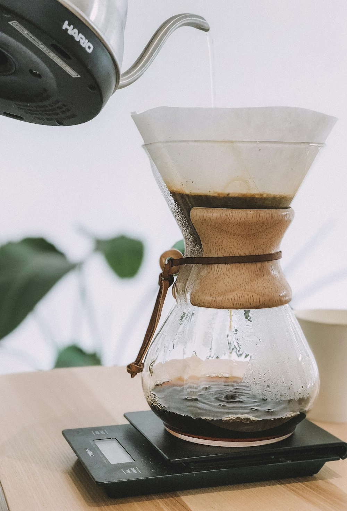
Operator: wondering how long the glass pitcher @ (230, 305) is
Answer in a sentence.
Robot: The actual length of the glass pitcher @ (230, 305) is close to 24.3 centimeters.
